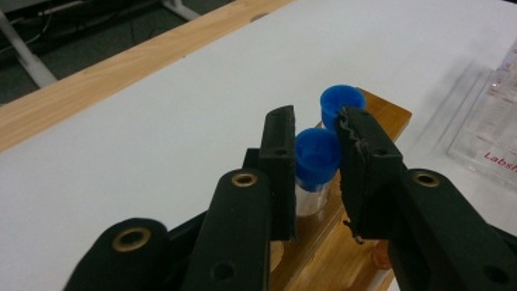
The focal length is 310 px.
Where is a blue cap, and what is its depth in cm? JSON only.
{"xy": [318, 145], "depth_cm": 8.6}
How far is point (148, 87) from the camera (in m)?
0.305
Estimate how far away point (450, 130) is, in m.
0.270
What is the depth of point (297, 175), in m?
0.086
